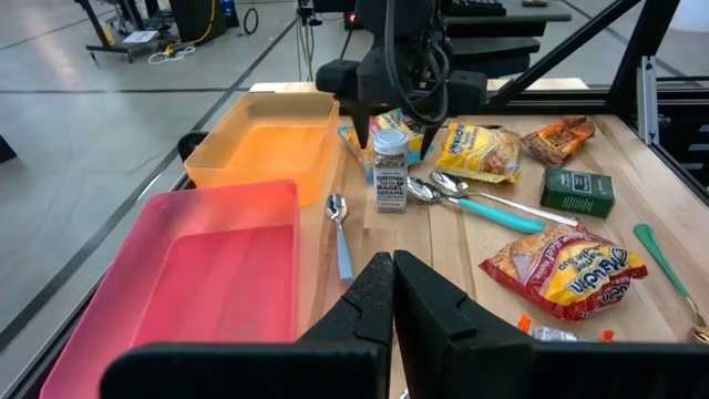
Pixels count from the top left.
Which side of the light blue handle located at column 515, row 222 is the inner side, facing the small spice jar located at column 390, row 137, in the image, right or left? left
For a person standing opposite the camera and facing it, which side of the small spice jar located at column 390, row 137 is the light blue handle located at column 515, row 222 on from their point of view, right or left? left
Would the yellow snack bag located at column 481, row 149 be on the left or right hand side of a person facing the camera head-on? left
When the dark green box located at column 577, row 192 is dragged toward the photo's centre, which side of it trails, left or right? right
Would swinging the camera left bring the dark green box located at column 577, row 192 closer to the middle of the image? no
